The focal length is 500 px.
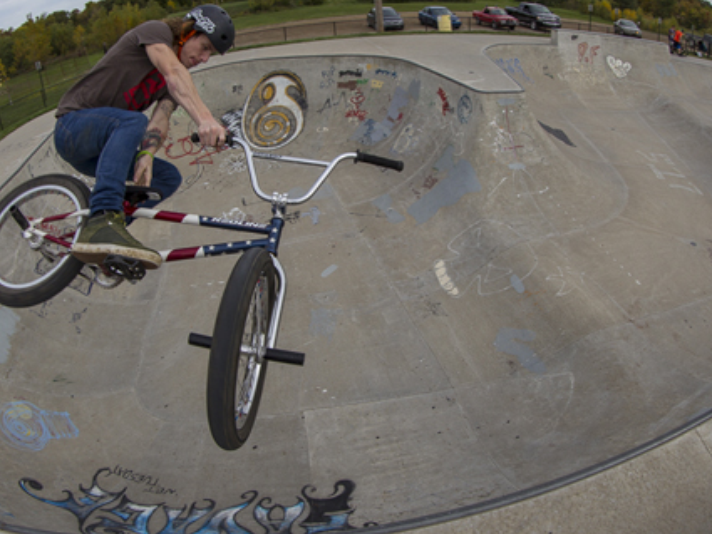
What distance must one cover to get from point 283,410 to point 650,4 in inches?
2810

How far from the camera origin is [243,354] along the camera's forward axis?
2768 mm

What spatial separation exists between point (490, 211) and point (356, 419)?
4364 millimetres

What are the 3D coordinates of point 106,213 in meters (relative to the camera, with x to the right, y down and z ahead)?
(-1.53, -0.33, 3.06)

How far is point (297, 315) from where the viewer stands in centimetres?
701

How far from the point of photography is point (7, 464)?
4.42 metres

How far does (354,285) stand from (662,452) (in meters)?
4.68

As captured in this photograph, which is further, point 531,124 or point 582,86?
point 582,86

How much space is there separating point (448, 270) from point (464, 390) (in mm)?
2268

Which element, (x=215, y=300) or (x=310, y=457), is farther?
(x=215, y=300)

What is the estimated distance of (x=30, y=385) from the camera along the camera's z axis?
558 centimetres

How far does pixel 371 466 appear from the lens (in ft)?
15.6

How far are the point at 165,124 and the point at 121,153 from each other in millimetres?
852

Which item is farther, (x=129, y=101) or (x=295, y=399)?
(x=295, y=399)

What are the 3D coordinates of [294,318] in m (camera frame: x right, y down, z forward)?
(-0.86, 0.71, 6.95)

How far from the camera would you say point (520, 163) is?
8.81 metres

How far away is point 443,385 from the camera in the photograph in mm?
5948

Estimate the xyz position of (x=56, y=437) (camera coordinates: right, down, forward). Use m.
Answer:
(-2.98, 1.69, 5.05)

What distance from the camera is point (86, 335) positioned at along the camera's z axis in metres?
6.51

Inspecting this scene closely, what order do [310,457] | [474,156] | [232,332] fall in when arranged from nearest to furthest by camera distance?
[232,332]
[310,457]
[474,156]

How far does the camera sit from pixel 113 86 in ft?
11.0

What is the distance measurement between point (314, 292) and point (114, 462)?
11.1 feet

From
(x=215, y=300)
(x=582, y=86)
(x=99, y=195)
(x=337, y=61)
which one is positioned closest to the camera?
(x=99, y=195)
